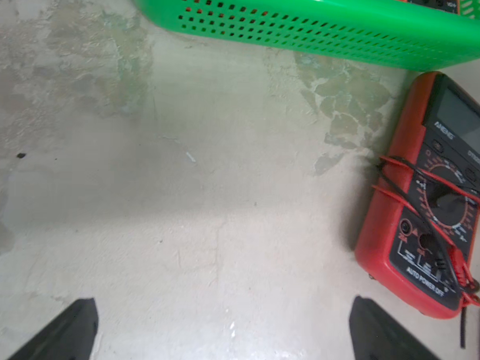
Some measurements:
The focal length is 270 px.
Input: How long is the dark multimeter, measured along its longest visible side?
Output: Approximately 0.183 m.
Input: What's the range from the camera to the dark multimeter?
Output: Approximately 0.229 m.
